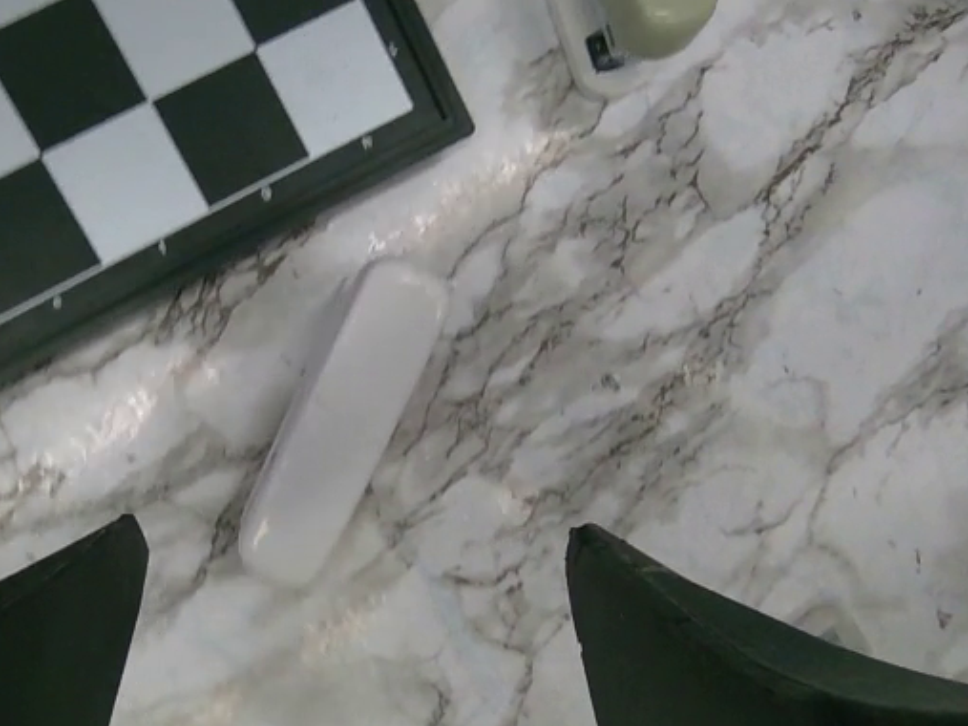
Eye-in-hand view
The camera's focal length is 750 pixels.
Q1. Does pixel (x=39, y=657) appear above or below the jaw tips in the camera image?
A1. below

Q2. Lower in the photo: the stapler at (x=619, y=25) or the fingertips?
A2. the fingertips

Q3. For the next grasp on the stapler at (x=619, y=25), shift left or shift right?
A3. right

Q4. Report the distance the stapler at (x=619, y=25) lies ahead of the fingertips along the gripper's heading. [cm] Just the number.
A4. 15.7

